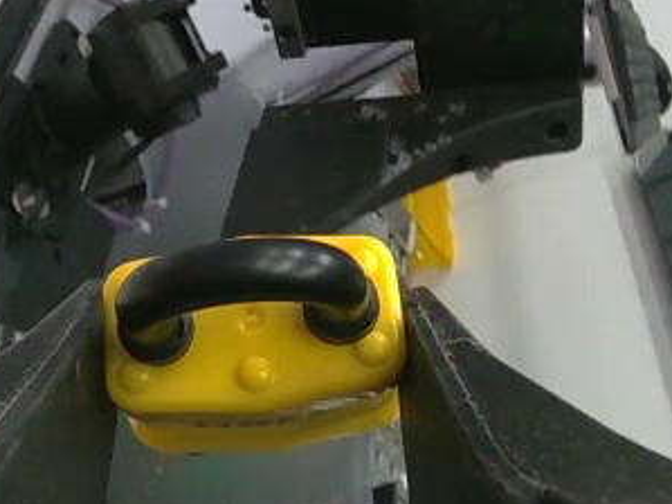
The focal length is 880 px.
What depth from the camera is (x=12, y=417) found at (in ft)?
0.29

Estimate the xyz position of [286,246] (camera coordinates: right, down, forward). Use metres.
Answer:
(-0.007, -0.001, 0.116)

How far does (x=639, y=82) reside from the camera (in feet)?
2.81

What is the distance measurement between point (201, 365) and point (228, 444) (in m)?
0.02

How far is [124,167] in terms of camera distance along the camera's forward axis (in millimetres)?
681

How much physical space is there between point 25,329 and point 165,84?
0.596ft

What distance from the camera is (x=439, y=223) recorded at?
10.824 feet

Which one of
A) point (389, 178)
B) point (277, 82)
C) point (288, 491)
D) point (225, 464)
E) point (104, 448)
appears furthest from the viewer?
point (277, 82)

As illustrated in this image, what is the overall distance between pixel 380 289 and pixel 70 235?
536 mm

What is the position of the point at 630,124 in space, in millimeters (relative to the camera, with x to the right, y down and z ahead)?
(271, -118, 815)

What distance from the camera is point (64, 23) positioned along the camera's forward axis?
699mm

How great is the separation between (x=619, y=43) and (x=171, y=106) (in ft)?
1.46

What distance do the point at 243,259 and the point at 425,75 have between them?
6.78 inches

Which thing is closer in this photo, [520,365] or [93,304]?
[93,304]

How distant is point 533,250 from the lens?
9.967ft

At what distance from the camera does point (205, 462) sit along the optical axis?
26.53 inches

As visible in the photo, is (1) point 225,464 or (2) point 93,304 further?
(1) point 225,464

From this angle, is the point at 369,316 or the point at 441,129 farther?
the point at 441,129

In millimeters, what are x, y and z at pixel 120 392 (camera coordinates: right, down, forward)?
(-31, 20, 128)

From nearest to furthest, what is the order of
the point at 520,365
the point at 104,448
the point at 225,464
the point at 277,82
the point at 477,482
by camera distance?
the point at 477,482 → the point at 104,448 → the point at 225,464 → the point at 277,82 → the point at 520,365

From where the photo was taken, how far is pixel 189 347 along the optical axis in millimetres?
129

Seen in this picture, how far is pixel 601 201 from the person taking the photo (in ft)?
9.79

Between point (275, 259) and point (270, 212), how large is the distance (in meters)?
0.14
